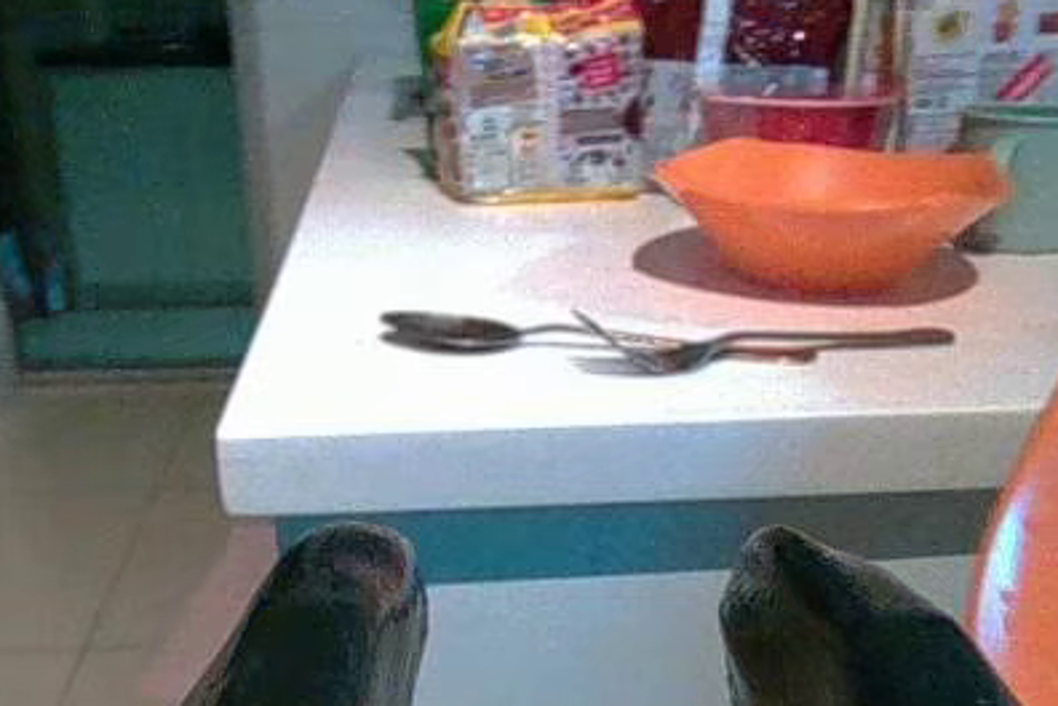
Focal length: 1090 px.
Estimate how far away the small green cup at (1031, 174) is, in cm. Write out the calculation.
True size ≈ 8.5 cm
Edge pixels: (1031, 105), (1031, 252)
Size in the image = 252 − 105 = 147 px
Distance = focal length × true size ÷ size in the image = 1090 × 8.5 ÷ 147 = 63.0 cm
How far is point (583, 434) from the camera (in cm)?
41.0
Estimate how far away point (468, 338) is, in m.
0.483
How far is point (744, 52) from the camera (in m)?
0.767
